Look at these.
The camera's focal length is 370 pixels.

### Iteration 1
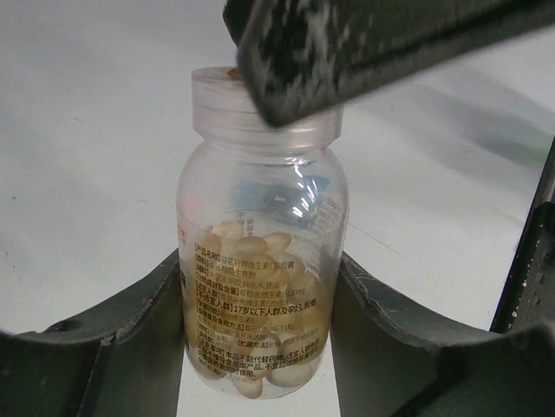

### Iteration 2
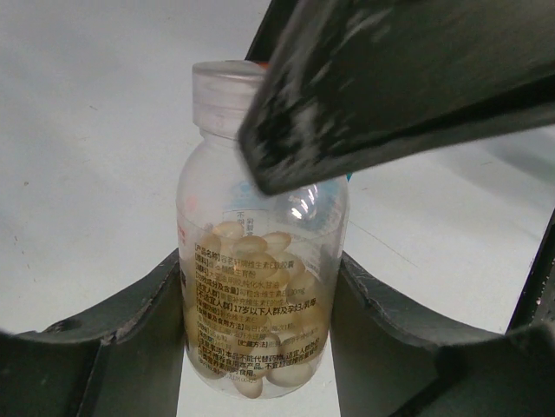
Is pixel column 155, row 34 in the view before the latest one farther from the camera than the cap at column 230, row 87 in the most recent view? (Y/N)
Y
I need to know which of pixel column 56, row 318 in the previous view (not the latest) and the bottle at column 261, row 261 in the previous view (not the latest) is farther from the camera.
pixel column 56, row 318 in the previous view (not the latest)
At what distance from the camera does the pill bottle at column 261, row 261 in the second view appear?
9.4 cm
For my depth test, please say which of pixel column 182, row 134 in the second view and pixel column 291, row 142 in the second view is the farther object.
pixel column 182, row 134 in the second view
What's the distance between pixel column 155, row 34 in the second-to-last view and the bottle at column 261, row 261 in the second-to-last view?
45.5 cm
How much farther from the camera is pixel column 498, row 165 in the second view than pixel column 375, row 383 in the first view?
32.6 cm
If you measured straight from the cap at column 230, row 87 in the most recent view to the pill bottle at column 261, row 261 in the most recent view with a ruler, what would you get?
4.2 cm
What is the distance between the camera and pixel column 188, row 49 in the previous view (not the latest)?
45.1 cm
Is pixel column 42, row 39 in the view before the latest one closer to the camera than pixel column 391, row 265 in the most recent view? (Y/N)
N
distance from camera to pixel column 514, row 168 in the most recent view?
41.0 cm
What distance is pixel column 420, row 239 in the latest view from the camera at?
36.9 cm
